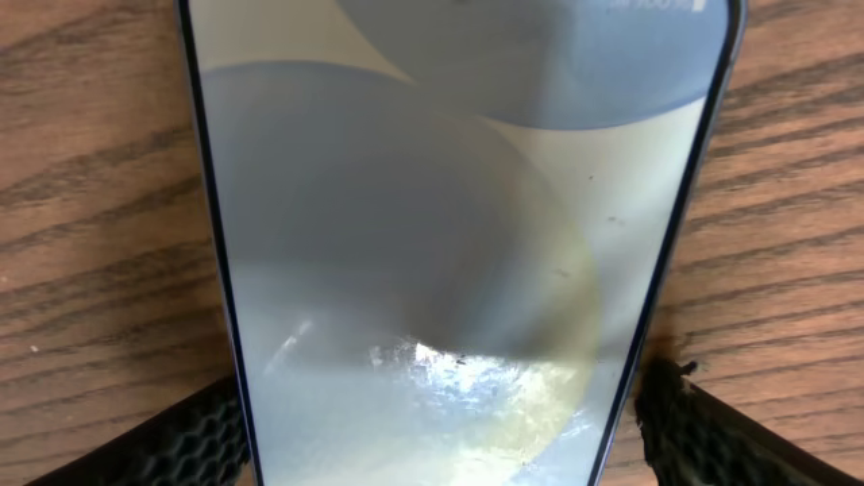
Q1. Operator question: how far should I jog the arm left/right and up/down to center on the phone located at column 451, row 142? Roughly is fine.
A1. 0 centimeters to the right / 6 centimeters up

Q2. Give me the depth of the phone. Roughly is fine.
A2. 7 centimeters

